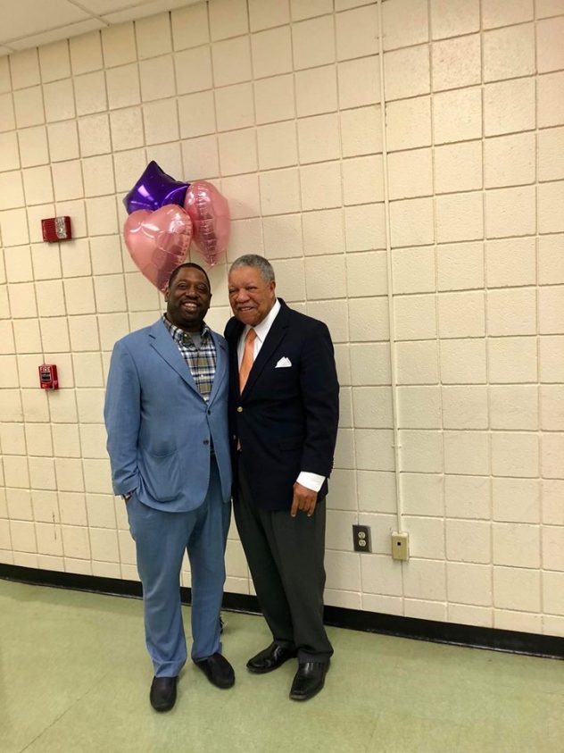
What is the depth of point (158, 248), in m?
2.322
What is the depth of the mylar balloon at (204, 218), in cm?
236.3
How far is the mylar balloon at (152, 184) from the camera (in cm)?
242.0
